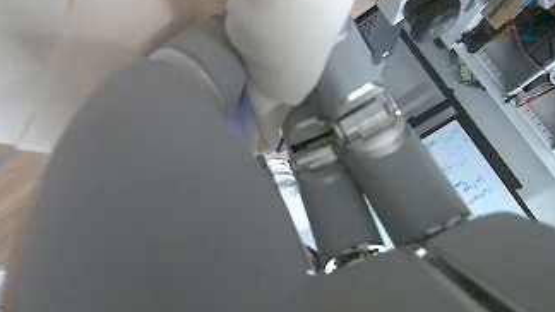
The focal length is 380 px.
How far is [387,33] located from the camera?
908mm

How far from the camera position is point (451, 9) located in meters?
0.607

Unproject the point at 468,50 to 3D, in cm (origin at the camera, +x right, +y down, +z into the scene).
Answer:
(94.1, -49.2, 229.6)

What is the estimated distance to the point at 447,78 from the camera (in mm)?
2458

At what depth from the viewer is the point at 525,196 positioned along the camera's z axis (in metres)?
2.289

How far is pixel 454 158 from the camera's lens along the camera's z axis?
221.0 centimetres

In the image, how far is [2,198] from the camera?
47.3 cm

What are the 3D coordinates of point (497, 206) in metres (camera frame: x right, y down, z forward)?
(1.026, 0.238, 2.150)

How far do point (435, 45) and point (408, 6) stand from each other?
2013mm

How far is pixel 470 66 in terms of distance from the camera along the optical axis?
2.326m

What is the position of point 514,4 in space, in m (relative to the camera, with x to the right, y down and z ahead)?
(0.914, -0.554, 1.843)

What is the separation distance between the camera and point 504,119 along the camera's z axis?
235.6cm

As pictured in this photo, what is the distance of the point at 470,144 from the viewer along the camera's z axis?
7.275 feet
